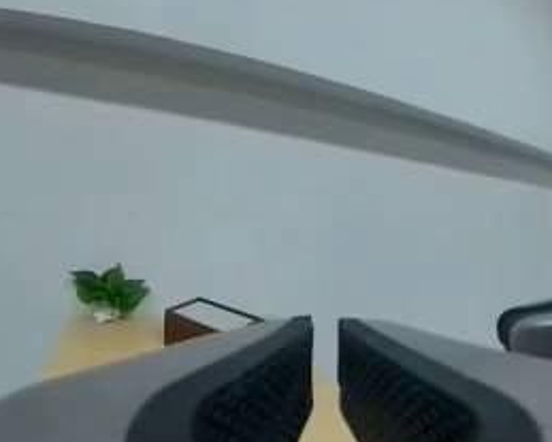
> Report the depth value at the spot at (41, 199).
The depth of the spot at (41, 199) is 847 millimeters.
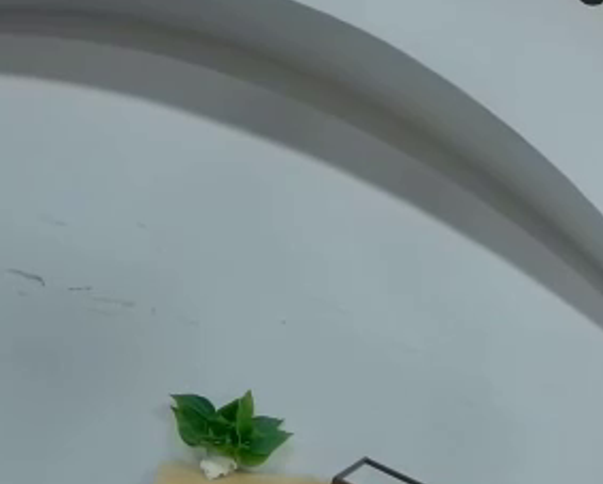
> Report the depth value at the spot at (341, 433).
The depth of the spot at (341, 433) is 558 millimeters.
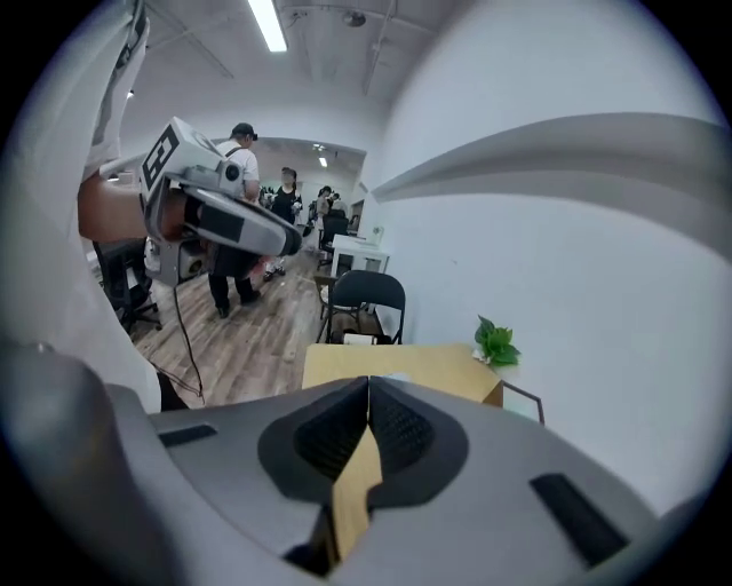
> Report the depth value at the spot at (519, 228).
The depth of the spot at (519, 228) is 480 millimeters.
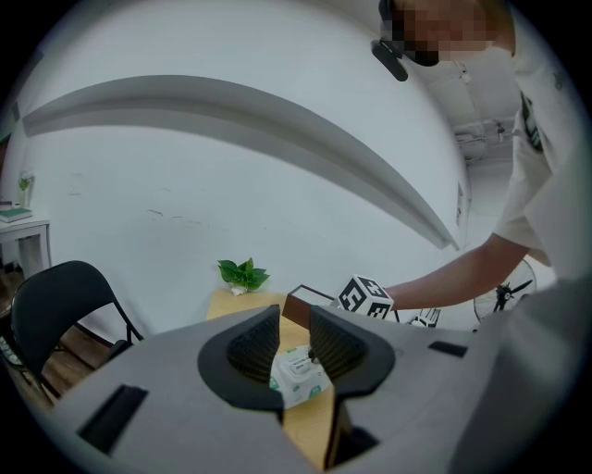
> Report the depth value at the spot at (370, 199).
The depth of the spot at (370, 199) is 778 millimeters.
